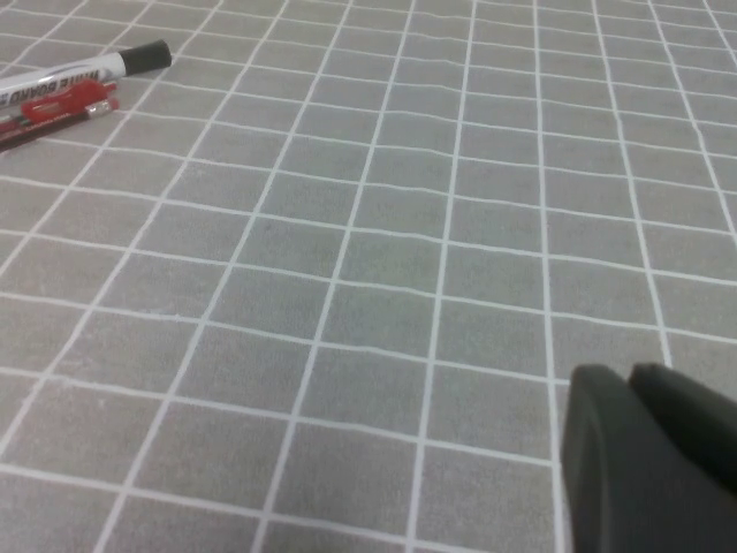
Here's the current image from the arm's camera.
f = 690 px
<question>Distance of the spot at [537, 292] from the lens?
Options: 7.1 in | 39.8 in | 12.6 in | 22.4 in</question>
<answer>12.6 in</answer>
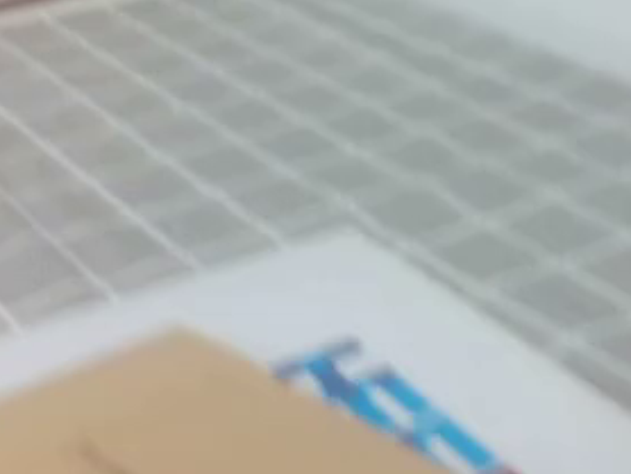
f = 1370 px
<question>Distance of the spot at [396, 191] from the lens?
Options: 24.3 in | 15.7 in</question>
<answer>24.3 in</answer>
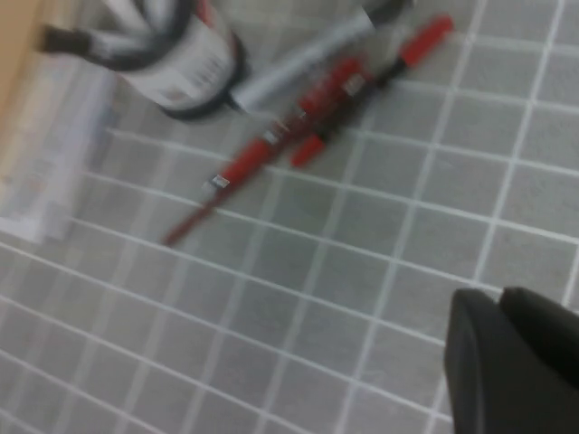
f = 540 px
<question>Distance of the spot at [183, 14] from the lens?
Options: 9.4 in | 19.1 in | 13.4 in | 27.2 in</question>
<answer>13.4 in</answer>
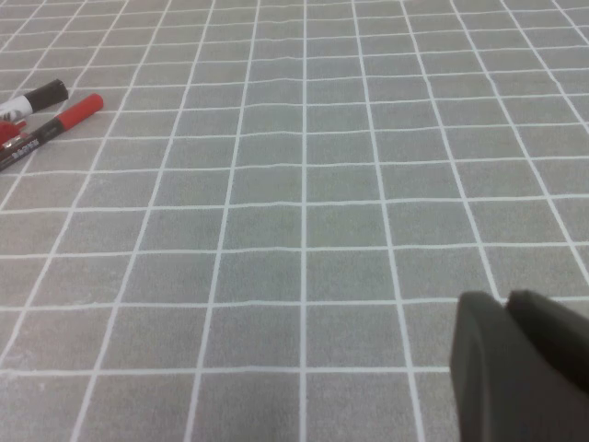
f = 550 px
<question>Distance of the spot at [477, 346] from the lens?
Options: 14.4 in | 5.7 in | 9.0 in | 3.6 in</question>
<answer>3.6 in</answer>
